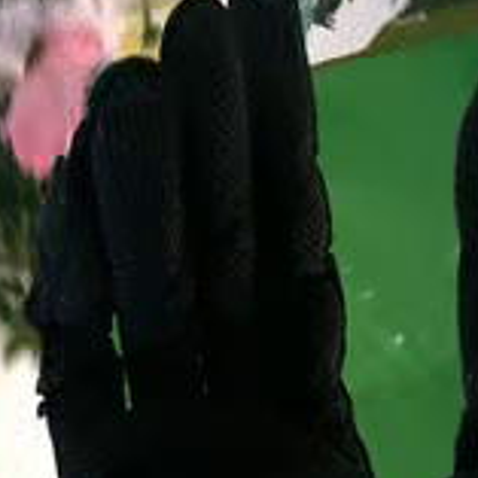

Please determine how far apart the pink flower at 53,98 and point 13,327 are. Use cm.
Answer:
Somewhere around 256.5 cm.
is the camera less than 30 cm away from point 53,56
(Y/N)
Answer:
Y.
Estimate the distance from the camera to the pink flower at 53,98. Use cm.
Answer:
Estimated at 19.9 cm.
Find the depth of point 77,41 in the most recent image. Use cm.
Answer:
20.4 cm.
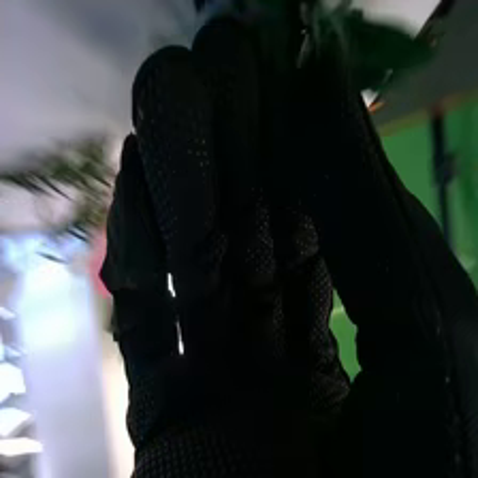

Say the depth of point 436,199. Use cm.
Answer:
About 44.9 cm from the camera.
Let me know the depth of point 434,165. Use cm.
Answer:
Approximately 44.7 cm.
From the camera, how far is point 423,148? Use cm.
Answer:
That's 44.8 cm.
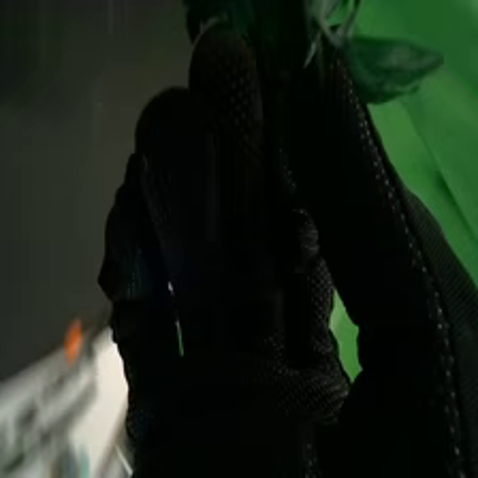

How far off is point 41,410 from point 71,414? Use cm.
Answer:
About 4.6 cm apart.
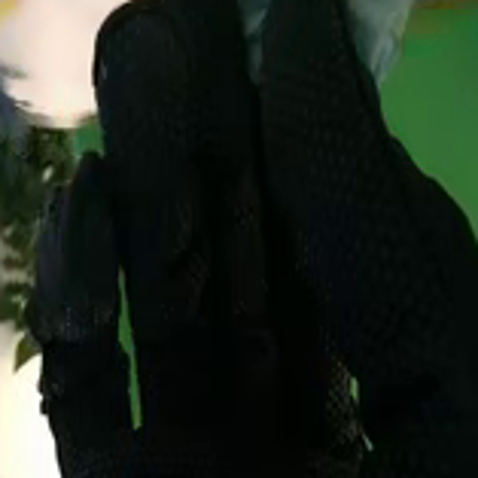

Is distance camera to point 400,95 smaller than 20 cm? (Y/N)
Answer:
N.
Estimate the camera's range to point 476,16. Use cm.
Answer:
Roughly 38.6 cm from the viewpoint.
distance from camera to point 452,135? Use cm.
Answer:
Maybe 41.0 cm.
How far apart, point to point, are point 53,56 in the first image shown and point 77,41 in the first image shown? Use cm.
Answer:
approx 1.6 cm
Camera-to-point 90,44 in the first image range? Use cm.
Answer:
20.8 cm or so.
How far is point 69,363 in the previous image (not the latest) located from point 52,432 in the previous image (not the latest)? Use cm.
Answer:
Straight line: 5.2 cm.
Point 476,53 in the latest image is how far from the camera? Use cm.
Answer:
39.2 cm.
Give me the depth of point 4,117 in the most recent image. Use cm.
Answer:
The camera is 21.7 cm from point 4,117 in the most recent image.
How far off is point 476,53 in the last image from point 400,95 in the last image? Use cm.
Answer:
Somewhere around 7.6 cm.
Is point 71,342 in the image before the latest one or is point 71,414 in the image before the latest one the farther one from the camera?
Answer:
That would be point 71,414 in the image before the latest one.
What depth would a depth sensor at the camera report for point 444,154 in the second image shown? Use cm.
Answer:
Roughly 44.1 cm.
